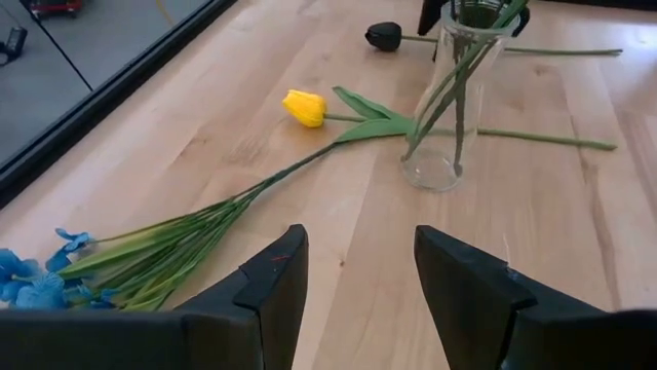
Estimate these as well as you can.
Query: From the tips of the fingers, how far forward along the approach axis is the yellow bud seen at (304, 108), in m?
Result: About 0.242 metres
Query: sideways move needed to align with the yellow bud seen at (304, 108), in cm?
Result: Left: 3.8 centimetres
